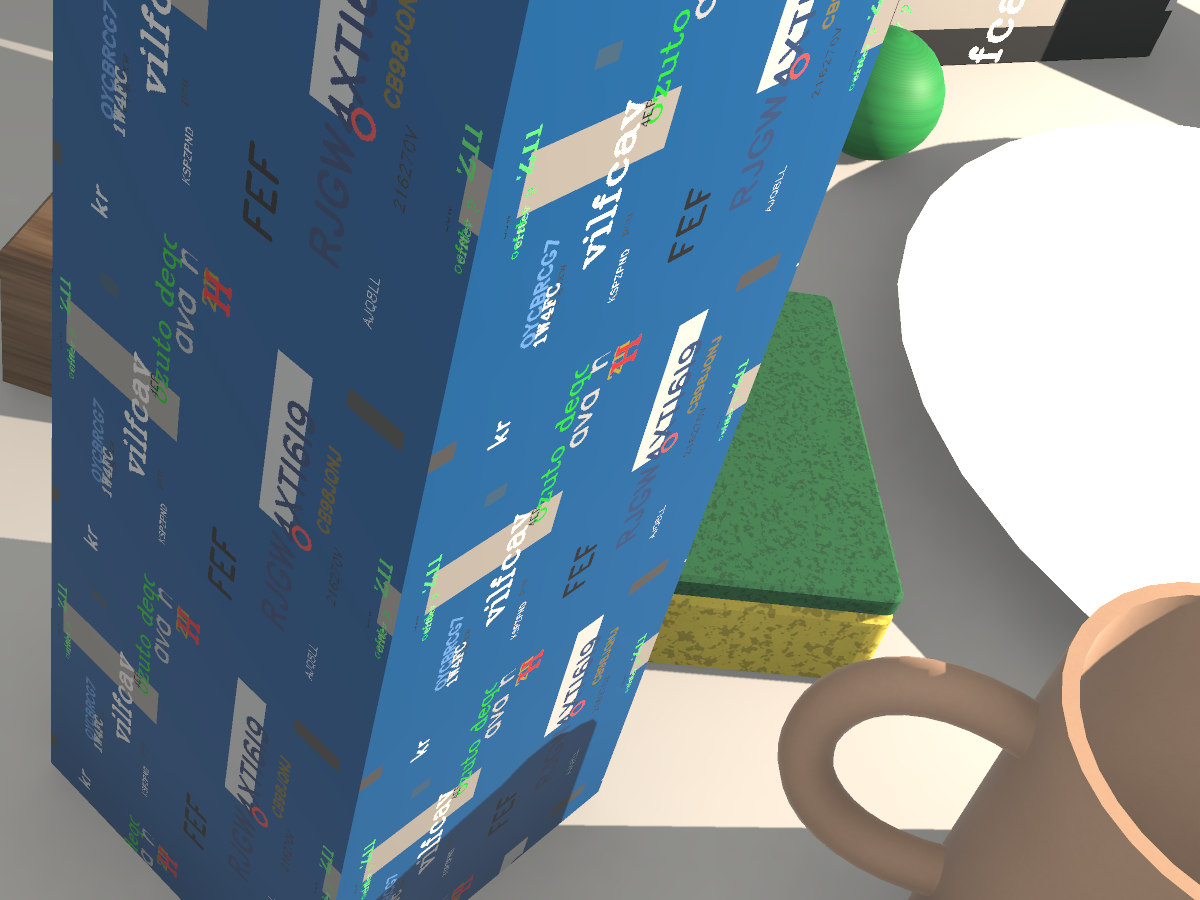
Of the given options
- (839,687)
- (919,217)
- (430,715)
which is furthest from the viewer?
(919,217)

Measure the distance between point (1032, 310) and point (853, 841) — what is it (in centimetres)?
20.5

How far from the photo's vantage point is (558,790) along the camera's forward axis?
12.34 inches

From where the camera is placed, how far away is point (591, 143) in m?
0.179

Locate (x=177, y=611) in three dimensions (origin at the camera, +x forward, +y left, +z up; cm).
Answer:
(25.3, 6.2, -2.4)

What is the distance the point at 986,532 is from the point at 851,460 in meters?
0.056

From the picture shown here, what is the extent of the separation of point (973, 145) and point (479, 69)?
0.406 metres

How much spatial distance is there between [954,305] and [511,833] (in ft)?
0.690

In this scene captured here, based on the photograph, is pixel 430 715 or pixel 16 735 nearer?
pixel 430 715

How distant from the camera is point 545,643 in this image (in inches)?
10.27

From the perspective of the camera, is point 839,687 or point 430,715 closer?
point 430,715

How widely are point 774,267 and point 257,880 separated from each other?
12.8 cm

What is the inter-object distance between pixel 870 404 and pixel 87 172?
0.853 ft

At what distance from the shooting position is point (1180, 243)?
0.515 metres

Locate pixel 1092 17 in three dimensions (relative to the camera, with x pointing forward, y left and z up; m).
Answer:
(0.587, -0.168, 0.148)

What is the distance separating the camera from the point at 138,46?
19.9 cm

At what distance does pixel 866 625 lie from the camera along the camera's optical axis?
1.166ft

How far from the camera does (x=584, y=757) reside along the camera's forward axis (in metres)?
0.313

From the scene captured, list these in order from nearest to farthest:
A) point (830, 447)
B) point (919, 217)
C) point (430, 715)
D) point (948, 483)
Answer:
point (430, 715)
point (830, 447)
point (948, 483)
point (919, 217)

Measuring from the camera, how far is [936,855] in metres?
0.313

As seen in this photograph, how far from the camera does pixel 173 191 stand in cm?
20.7

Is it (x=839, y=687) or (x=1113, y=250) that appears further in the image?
(x=1113, y=250)

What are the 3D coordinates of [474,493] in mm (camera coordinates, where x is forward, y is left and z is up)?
(209, 15, -5)
